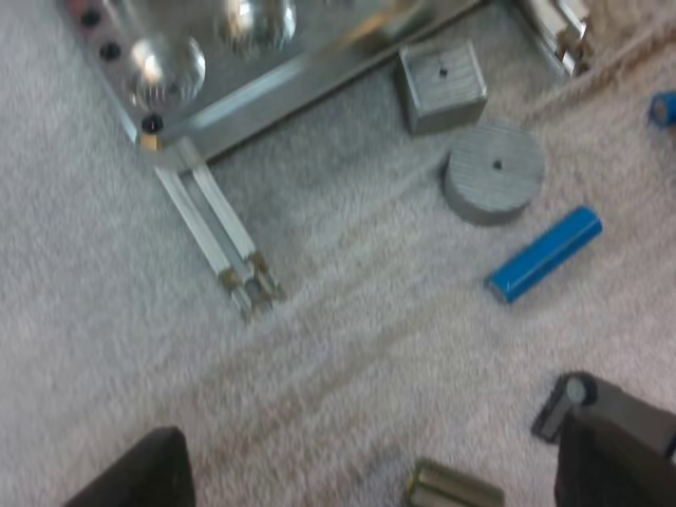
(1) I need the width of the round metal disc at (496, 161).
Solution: 5 cm
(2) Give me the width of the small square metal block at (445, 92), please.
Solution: 4 cm
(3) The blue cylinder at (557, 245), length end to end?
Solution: 7 cm
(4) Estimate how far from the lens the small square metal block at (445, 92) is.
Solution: 34 cm
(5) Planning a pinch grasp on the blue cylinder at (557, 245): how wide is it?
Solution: 2 cm
